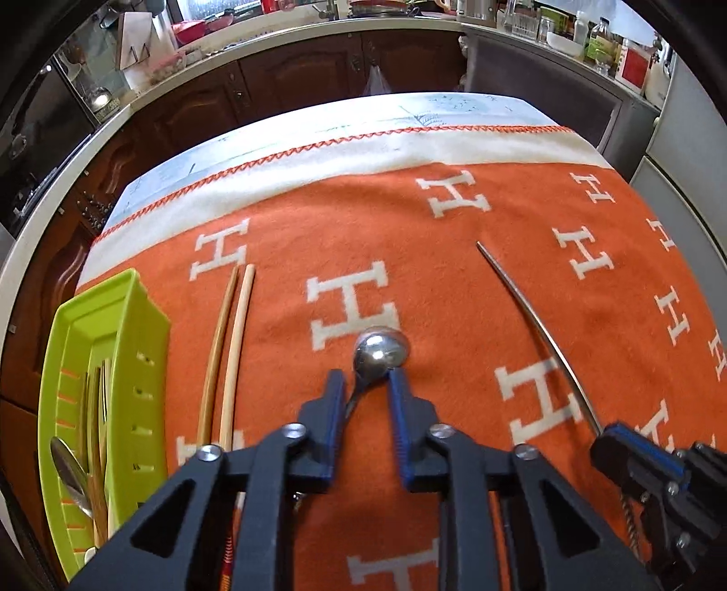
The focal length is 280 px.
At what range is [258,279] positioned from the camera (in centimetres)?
16.3

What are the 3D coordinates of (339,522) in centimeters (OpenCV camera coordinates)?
(-1.1, 9.7, 9.8)

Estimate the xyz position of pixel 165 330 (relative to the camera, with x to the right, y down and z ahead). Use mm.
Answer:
(-124, 15, 143)

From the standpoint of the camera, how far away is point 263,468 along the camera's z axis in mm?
63

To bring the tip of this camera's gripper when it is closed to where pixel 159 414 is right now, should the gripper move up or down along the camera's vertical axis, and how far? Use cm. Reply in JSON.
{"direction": "down", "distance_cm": 2.5}

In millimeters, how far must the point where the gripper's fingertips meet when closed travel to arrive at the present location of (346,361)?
12

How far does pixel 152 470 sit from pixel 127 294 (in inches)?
3.68

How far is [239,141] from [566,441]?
41.0 centimetres

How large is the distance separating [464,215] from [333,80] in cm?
80.0

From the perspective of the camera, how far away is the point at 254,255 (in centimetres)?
17.3

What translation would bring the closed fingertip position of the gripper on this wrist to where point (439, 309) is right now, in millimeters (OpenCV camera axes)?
(41, -33, 14)

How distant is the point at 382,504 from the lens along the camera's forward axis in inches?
3.99

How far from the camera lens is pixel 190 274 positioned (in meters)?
0.17

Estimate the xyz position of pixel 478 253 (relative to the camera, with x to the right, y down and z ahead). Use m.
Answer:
(0.071, -0.032, 0.160)

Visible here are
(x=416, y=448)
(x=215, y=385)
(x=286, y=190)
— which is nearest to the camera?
(x=416, y=448)

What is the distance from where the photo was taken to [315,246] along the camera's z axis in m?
0.17

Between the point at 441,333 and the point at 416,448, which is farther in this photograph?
the point at 441,333

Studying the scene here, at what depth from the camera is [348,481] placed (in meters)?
0.11

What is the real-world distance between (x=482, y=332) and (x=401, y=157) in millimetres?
161

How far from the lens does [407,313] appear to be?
145mm

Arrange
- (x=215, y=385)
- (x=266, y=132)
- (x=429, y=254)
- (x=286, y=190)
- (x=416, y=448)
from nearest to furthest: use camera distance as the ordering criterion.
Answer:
(x=416, y=448)
(x=215, y=385)
(x=429, y=254)
(x=286, y=190)
(x=266, y=132)

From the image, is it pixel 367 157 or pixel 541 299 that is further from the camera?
pixel 367 157

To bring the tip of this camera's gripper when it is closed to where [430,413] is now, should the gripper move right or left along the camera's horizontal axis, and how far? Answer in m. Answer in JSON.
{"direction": "right", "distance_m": 0.024}

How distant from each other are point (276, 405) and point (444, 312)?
0.10 metres

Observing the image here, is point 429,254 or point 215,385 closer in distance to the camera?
point 215,385

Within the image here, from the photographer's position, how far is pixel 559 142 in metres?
0.23

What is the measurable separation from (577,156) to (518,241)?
21.0 cm
